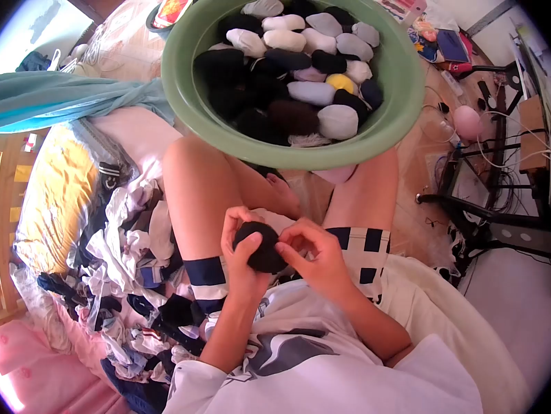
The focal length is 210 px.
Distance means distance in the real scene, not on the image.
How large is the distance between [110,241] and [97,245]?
74mm

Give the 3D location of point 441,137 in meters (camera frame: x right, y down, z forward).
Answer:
(0.895, -0.382, 0.835)

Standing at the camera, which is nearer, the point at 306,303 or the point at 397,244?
the point at 306,303

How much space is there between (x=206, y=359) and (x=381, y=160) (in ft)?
1.76

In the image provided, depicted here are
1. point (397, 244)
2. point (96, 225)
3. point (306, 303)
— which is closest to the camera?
point (306, 303)

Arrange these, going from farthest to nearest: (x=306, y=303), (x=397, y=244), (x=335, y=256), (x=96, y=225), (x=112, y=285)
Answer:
(x=397, y=244) > (x=112, y=285) > (x=96, y=225) > (x=306, y=303) > (x=335, y=256)

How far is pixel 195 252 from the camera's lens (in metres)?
0.38

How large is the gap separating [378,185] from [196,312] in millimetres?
493

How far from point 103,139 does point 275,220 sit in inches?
22.62

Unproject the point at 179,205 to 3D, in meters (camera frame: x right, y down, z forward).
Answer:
(-0.184, -0.003, 0.377)

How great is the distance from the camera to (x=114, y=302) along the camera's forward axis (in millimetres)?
486

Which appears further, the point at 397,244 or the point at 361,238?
the point at 397,244

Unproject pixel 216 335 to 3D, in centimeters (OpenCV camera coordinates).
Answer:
(-9.6, 21.1, 29.4)

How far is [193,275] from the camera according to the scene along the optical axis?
387 mm

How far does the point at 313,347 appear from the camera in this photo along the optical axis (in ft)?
0.91

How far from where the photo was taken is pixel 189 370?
0.27m

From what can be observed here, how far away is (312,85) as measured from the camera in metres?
0.35

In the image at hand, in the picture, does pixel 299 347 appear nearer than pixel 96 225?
Yes

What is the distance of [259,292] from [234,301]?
3.9cm

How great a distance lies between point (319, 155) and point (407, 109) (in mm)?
178

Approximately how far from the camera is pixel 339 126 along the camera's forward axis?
327mm

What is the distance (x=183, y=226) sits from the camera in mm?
381

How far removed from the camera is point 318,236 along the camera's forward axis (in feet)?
0.91
